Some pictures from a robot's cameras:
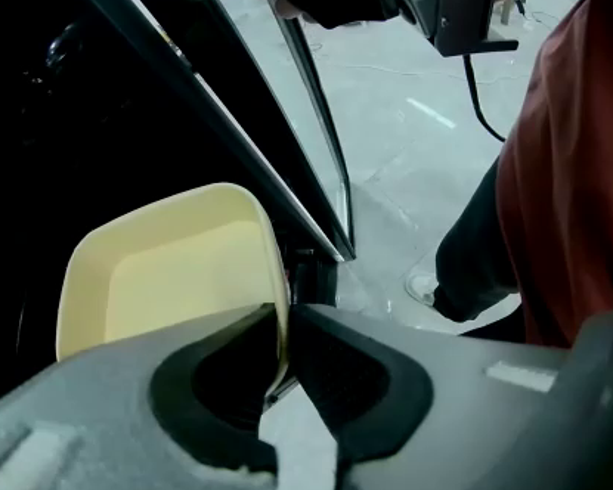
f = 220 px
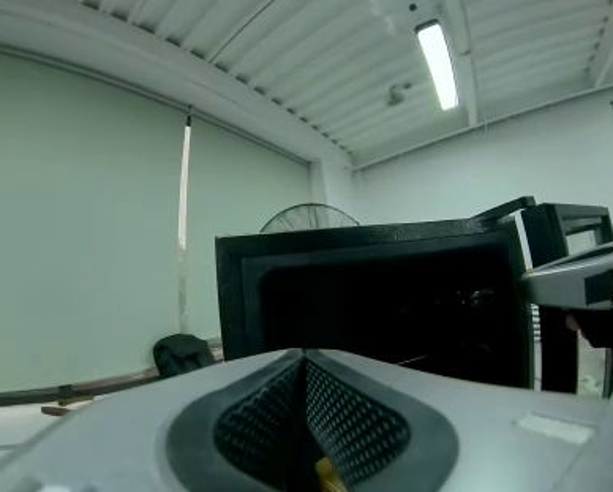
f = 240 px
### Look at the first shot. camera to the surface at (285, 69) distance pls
36.9 cm

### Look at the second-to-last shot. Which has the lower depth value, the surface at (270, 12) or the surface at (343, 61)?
the surface at (270, 12)

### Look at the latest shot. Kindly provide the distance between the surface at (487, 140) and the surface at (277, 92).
272.2 cm

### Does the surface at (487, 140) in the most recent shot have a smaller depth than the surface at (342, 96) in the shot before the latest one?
no

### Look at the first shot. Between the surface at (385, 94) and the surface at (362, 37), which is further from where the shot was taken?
the surface at (362, 37)

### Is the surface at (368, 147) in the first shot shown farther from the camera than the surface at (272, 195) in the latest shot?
no

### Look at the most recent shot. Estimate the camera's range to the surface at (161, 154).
156.5 cm

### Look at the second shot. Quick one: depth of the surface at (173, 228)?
160.3 cm

